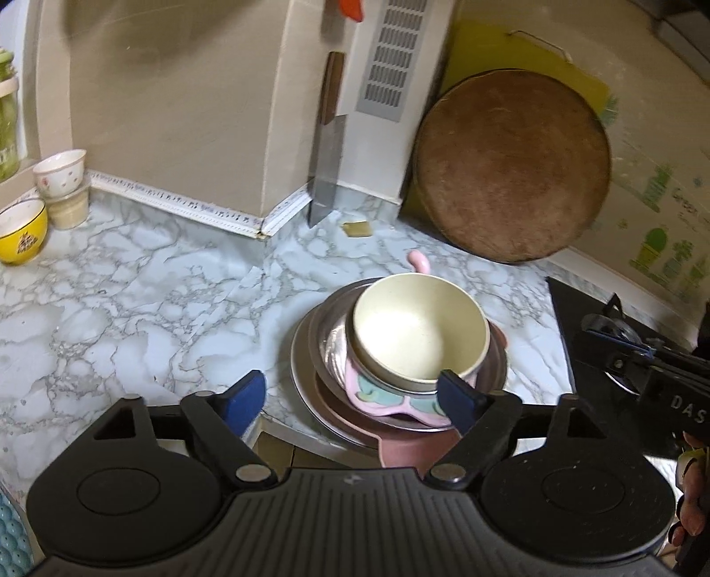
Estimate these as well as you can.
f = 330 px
Prompt: Give me the depth of the point at 179,96. [centimeters] Format: JSON
Response: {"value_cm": 34.6}

Prompt: How far off is the point at 563,322 from whoever took this picture? [centimeters] Format: JSON
Response: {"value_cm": 53.3}

Prompt: the point at 150,341 further from lens than the point at 380,439
Format: JSON
Response: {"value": true}

